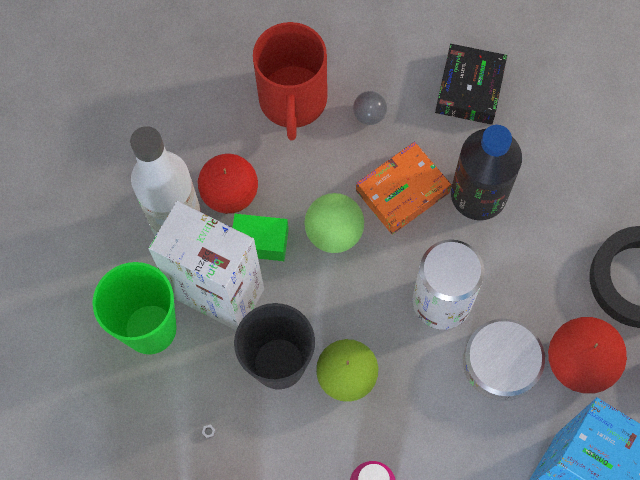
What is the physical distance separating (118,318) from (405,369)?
1.041ft

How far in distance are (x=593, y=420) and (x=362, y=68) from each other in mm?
539

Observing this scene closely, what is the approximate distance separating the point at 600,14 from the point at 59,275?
71.7 cm

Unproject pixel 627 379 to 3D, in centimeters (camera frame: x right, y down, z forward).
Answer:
(33.5, 15.2, 123.8)

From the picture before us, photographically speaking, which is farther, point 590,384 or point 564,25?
point 564,25

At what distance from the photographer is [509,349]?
1215 mm

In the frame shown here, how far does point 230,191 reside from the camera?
4.115 feet

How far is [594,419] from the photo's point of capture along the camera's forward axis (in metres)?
1.024

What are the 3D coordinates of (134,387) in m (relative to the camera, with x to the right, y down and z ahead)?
(-0.203, 0.161, 1.242)

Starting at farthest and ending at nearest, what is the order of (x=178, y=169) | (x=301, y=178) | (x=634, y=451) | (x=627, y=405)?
(x=301, y=178) > (x=627, y=405) > (x=178, y=169) > (x=634, y=451)

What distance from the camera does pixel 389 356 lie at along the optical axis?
1.250m

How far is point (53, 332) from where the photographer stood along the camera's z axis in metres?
1.264

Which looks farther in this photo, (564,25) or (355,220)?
(564,25)

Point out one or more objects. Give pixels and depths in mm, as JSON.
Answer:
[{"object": "bottle", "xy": [159, 178], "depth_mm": 1134}, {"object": "cup", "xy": [275, 344], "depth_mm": 1252}]

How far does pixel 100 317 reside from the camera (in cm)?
115.8

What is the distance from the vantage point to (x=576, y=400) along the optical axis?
4.040ft

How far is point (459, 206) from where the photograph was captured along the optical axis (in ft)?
4.235

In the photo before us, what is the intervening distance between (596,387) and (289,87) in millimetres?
458
